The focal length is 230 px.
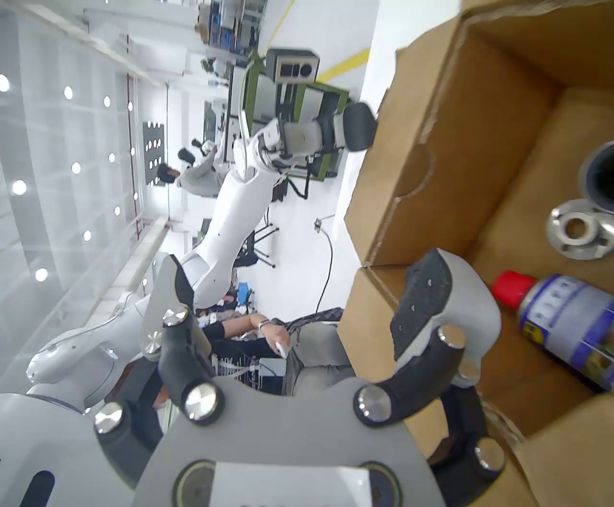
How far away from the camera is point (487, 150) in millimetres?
221

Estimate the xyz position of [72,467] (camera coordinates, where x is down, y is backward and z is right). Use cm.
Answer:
(25.6, -22.6, -26.0)

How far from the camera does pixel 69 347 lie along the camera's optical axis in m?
0.374

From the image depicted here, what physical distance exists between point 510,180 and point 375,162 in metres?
0.154

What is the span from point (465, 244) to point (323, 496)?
1.083ft

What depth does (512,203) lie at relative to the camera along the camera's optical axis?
0.242 m

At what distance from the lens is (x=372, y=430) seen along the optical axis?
0.051 metres

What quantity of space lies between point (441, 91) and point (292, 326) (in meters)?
0.994

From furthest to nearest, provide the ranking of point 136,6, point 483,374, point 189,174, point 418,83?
point 136,6, point 189,174, point 418,83, point 483,374

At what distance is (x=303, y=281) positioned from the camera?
7.823ft

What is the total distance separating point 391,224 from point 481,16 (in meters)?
0.178

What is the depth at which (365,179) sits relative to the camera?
0.963 ft

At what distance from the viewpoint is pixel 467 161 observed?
226 mm

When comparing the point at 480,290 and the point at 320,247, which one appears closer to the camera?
the point at 480,290

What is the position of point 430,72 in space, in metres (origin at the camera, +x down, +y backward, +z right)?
(-0.155, -0.190, 0.118)

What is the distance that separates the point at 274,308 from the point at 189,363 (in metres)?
3.246

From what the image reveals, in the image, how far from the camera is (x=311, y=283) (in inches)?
86.99

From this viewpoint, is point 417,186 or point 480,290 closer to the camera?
point 480,290

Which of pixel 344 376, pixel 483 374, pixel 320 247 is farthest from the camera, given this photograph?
pixel 320 247

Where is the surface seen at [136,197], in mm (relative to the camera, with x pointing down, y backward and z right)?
(-1279, -5871, -4222)

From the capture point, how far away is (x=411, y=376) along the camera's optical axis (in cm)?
6.0

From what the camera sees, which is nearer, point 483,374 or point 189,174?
point 483,374

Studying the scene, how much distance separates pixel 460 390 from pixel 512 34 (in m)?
0.216
